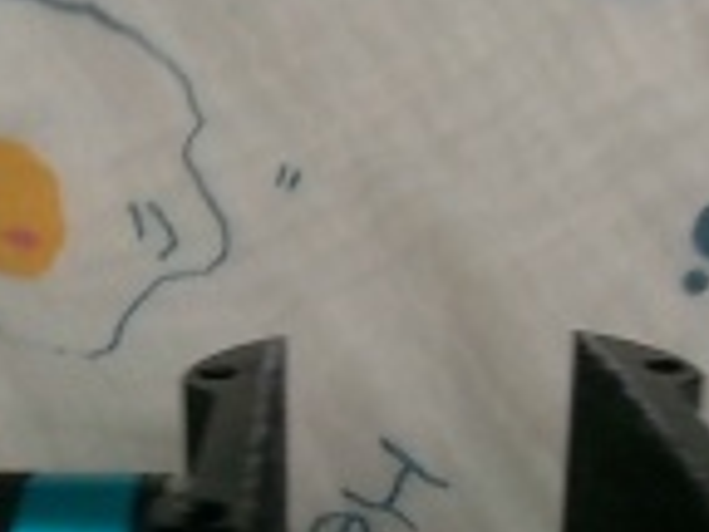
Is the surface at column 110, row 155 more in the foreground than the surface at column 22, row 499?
no
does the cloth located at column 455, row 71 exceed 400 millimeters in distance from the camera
no
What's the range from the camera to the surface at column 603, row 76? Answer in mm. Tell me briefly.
Looks like 156 millimeters.
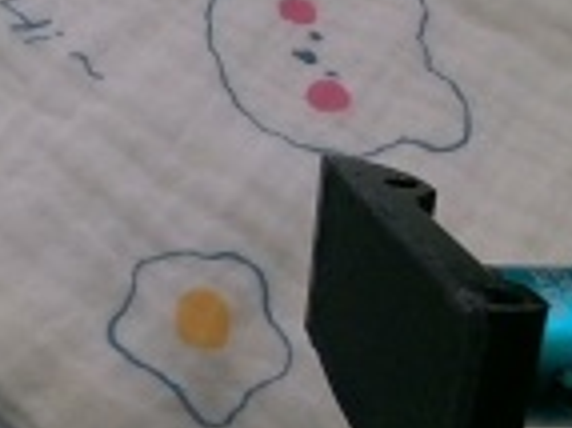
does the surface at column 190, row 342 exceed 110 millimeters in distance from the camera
yes
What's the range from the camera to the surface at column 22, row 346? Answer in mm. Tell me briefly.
Looks like 132 millimeters.
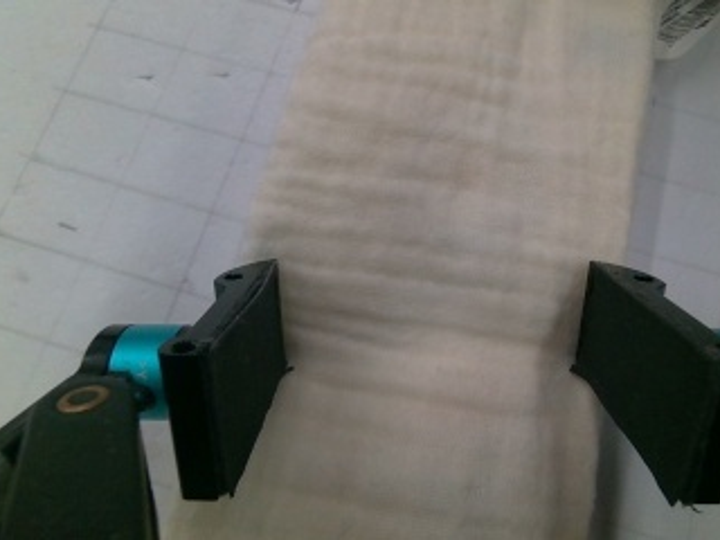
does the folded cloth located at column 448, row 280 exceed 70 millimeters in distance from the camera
yes
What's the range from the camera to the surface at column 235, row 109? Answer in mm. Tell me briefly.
Looks like 124 millimeters.
